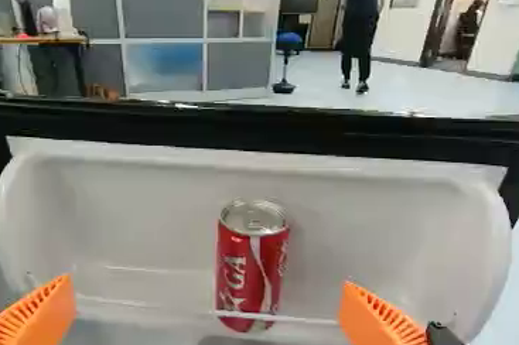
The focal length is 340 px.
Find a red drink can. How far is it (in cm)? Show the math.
Position in the image: (252, 228)
Edge pixels: (248, 313), (254, 200)
Span in pixels = sqrt((254 - 248)^2 + (313 - 200)^2) = 113 px
True span ≈ 9.1 cm
Depth = focal length * true span / span in pixels = 340 * 9.1 / 113 = 27.4 cm
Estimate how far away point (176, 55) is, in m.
3.487
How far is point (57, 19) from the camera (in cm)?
254.2
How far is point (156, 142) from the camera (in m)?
0.275
